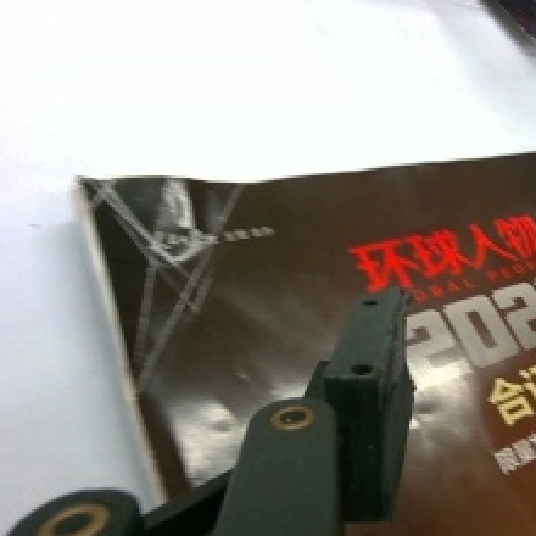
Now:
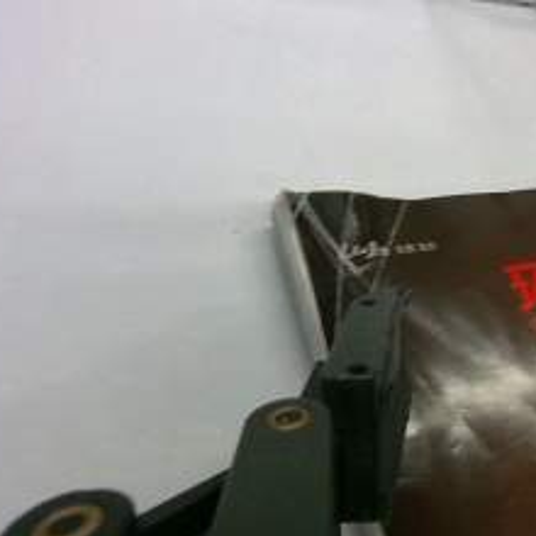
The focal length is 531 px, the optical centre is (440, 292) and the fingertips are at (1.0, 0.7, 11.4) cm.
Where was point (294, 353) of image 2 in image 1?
[95, 352]
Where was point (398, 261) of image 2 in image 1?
[226, 249]
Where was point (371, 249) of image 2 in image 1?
[193, 238]
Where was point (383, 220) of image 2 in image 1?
[209, 206]
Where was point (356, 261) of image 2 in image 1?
[174, 251]
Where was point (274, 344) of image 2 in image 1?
[72, 345]
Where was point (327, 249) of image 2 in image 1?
[138, 240]
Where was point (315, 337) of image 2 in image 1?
[109, 334]
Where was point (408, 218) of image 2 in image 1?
[240, 202]
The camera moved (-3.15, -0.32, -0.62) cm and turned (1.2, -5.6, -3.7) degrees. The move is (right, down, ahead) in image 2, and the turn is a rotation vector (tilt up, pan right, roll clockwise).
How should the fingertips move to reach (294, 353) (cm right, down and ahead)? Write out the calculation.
Match in image 1: (95, 352)
Lens distortion: small
Without the rotation = (95, 352) rotated by (-1.2, 5.6, 3.7) degrees = (161, 340)
Disparity in x = 161 - 294 = -133 px
Pixels from centre = 161 - 440 = -279 px
Depth = (focal length * move right - pixels from centre * move ahead) / disparity = (531 * (-3.15) - (-279) * (-0.62)) / (-133) = (-1672.65 - 172.98) / (-133) = -1845.63 / (-133) = 13.9 cm
Right of the camera = (x - centre x) * depth / focal length = (294 - 440) * 13.9 / 531 = -3.8 cm
Down from the camera = (y - centre y) * depth / focal length = (353 - 292) * 13.9 / 531 = 1.6 cm
From the fingertips = (right, down, depth) - fingertips = (-3.8, 1.6, 13.9) - (1.0, 0.7, 11.4) = (-4.8, 0.9, 2.5) cm
Between the fingers? no
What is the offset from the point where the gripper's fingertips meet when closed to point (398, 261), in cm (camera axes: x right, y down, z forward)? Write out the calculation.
Match in image 1: (226, 249)
Lens distortion: small
Without the rotation = (226, 249) rotated by (-1.2, 5.6, 3.7) degrees = (287, 250)
Disparity in x = 287 - 398 = -111 px
Pixels from centre = 287 - 440 = -153 px
Depth = (focal length * move right - pixels from centre * move ahead) / disparity = (531 * (-3.15) - (-153) * (-0.62)) / (-111) = (-1672.65 - 94.86) / (-111) = -1767.51 / (-111) = 15.9 cm
Right of the camera = (x - centre x) * depth / focal length = (398 - 440) * 15.9 / 531 = -1.3 cm
Down from the camera = (y - centre y) * depth / focal length = (261 - 292) * 15.9 / 531 = -0.9 cm
From the fingertips = (right, down, depth) - fingertips = (-1.3, -0.9, 15.9) - (1.0, 0.7, 11.4) = (-2.3, -1.6, 4.5) cm
Between the fingers? no
